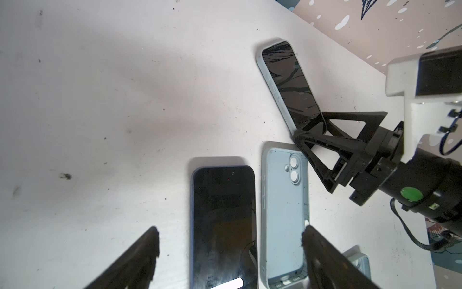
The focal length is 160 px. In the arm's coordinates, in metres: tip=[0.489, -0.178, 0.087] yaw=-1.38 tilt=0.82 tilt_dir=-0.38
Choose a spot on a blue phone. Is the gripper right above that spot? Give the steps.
Blue phone: pixel (223, 246)
Spot straight below the gripper: (193, 213)
Error right in the picture ≈ 0.033 m
Error up in the picture ≈ -0.032 m
Picture right, in the arm's axes = (cos(yaw), sin(yaw)) = (cos(-1.38), sin(-1.38)) = (0.190, -0.982)
Picture up, in the arm's axes = (-sin(yaw), cos(yaw)) = (0.982, 0.190)
Move = error right × picture right + error up × picture up = 0.033 × (0.190, -0.982) + (-0.032) × (0.982, 0.190) = (-0.025, -0.038) m
Target = tip + move = (0.489, -0.178) + (-0.025, -0.038) = (0.464, -0.216) m
Length of the move = √((-0.025)² + (-0.038)²) = 0.045 m
Lined up (within 0.02 m)? 0.045 ≥ 0.02, so no
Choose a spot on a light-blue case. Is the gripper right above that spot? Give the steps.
Light-blue case: pixel (284, 195)
Spot straight below the gripper: (193, 213)
Error right in the picture ≈ 0.126 m
Error up in the picture ≈ 0.007 m
Picture right, in the arm's axes = (cos(yaw), sin(yaw)) = (cos(-1.38), sin(-1.38)) = (0.190, -0.982)
Picture up, in the arm's axes = (-sin(yaw), cos(yaw)) = (0.982, 0.190)
Move = error right × picture right + error up × picture up = 0.126 × (0.190, -0.982) + 0.007 × (0.982, 0.190) = (0.031, -0.122) m
Target = tip + move = (0.489, -0.178) + (0.031, -0.122) = (0.520, -0.300) m
Length of the move = √(0.031² + (-0.122)²) = 0.126 m
Lined up (within 0.02 m)? 0.126 ≥ 0.02, so no
